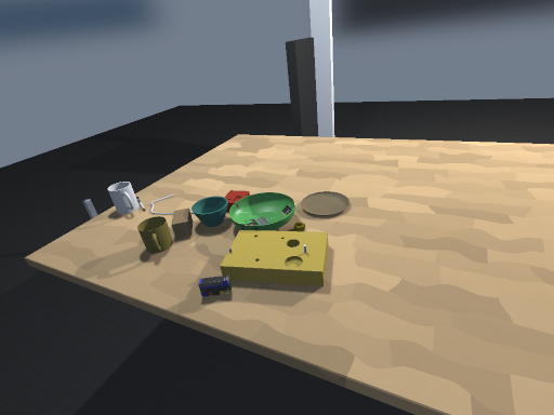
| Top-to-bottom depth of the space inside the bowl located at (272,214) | 4.4 centimeters |
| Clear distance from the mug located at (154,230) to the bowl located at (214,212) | 7.4 centimeters |
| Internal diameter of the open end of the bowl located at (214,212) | 9.4 centimeters |
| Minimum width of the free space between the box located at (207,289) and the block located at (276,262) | 2.2 centimeters |
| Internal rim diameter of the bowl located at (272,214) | 17.7 centimeters |
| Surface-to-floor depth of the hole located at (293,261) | 0.7 centimeters |
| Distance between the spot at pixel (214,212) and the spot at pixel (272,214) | 16.4 centimeters |
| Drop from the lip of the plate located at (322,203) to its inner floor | 0.8 centimeters |
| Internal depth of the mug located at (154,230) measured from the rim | 6.7 centimeters |
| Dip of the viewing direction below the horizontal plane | 29° |
